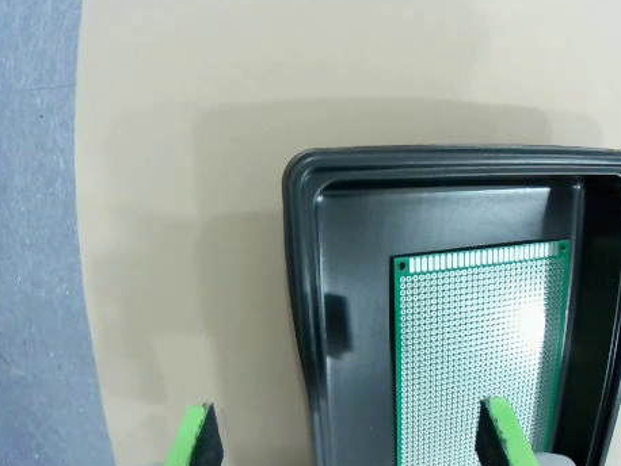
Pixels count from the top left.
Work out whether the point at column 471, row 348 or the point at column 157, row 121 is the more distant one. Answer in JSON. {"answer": "point at column 471, row 348"}
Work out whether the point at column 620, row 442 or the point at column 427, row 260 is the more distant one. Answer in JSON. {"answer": "point at column 620, row 442"}
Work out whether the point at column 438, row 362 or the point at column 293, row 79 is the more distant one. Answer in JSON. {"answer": "point at column 438, row 362"}
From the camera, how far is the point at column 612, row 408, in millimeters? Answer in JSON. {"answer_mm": 173}
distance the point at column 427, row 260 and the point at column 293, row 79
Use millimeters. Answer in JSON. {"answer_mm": 81}
